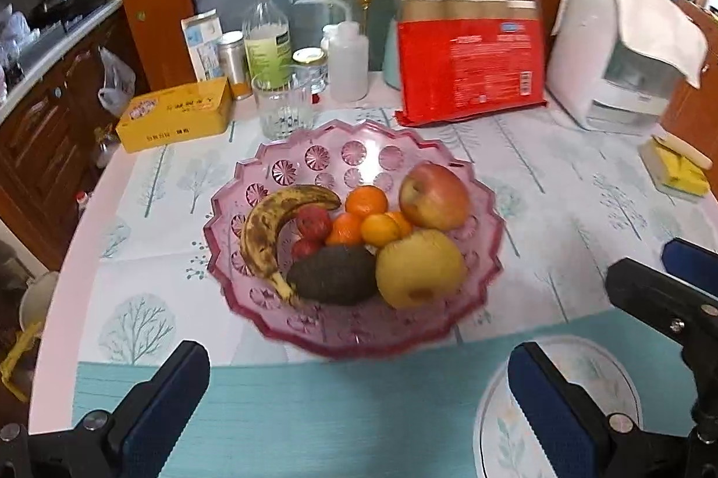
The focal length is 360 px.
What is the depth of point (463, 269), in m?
0.277
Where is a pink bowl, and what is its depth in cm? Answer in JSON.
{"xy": [342, 157], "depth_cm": 41.1}
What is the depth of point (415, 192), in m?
0.328
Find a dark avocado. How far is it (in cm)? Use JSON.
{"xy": [338, 275], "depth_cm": 30.2}
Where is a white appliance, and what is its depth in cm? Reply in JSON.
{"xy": [610, 86], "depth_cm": 43.8}
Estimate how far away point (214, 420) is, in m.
0.275
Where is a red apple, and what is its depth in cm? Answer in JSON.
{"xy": [432, 194], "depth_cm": 31.9}
